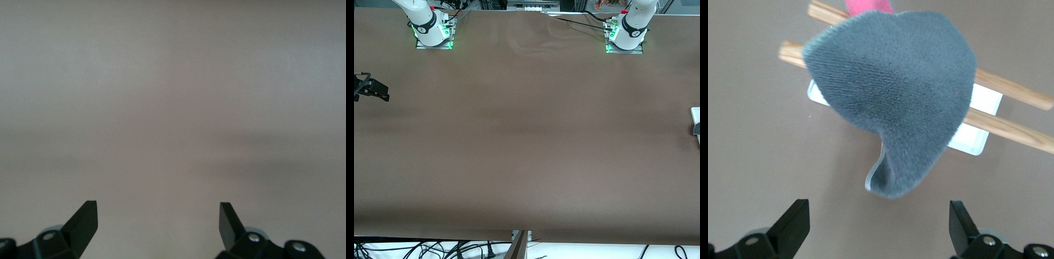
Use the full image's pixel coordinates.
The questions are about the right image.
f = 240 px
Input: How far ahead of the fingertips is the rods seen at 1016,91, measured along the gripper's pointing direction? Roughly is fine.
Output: Roughly 6 centimeters.
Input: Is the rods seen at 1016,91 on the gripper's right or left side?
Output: Right.
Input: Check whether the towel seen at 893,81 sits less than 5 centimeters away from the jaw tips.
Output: No.
